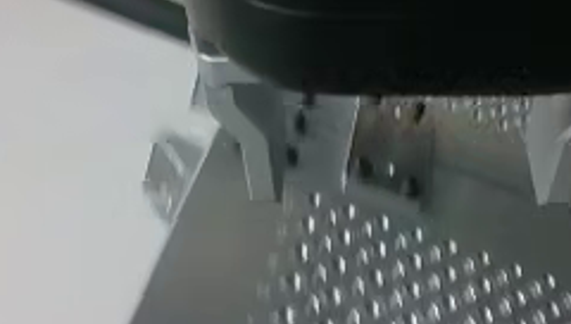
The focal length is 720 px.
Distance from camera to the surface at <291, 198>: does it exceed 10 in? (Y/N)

Y.

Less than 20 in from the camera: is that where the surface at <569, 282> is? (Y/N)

Y.

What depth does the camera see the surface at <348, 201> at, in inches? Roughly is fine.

16 in.

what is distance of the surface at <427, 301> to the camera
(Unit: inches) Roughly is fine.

14 in.

